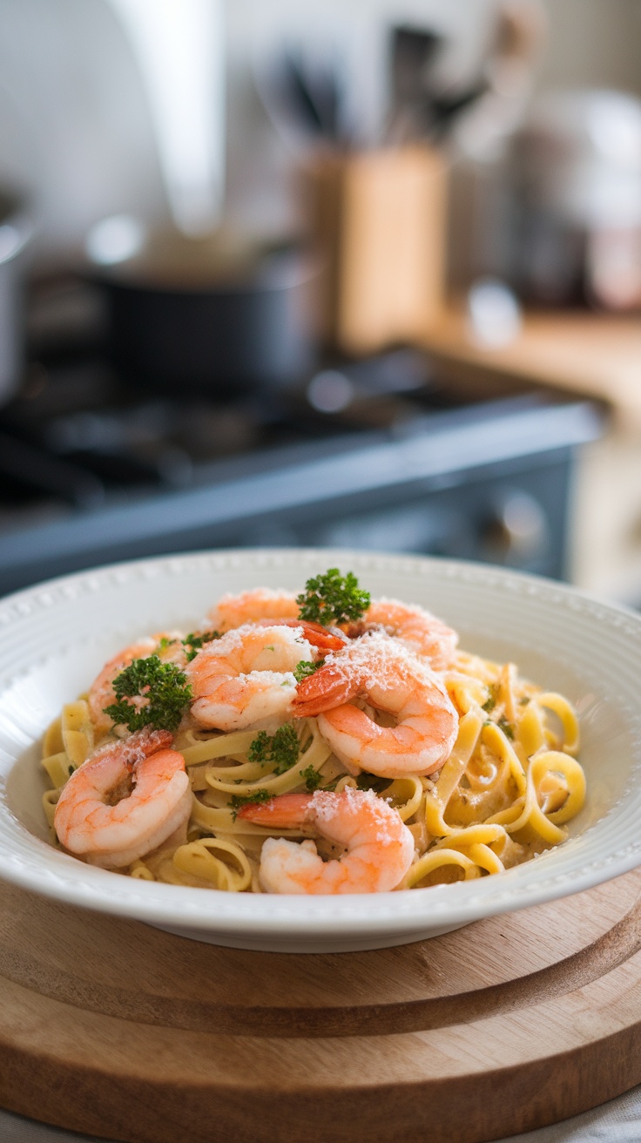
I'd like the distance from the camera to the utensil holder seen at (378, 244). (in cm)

~150.2 cm.

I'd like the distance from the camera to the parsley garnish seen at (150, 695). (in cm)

~69.6 cm.

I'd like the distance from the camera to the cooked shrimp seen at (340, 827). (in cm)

~65.0 cm.

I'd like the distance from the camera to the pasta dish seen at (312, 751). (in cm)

~69.6 cm.

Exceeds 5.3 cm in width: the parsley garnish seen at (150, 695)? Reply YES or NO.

NO.

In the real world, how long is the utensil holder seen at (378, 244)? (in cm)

~16.8 cm.

